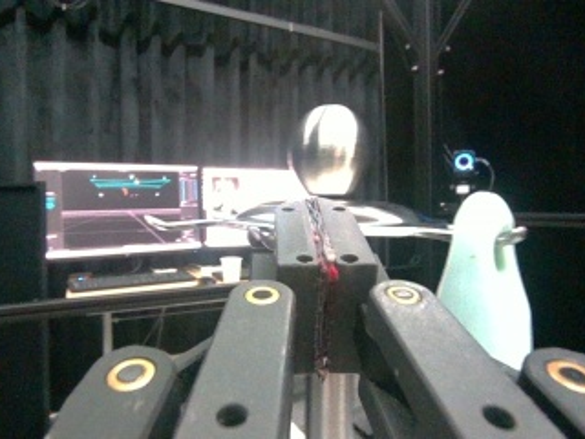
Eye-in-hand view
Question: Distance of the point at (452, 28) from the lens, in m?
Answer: 1.423 meters

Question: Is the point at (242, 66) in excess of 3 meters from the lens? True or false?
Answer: false

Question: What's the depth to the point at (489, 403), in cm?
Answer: 5.0 centimeters

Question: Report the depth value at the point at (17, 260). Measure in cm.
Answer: 139.0 centimeters

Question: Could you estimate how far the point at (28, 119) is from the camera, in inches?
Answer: 65.1 inches

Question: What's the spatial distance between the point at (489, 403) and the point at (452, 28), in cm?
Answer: 163.1 centimeters

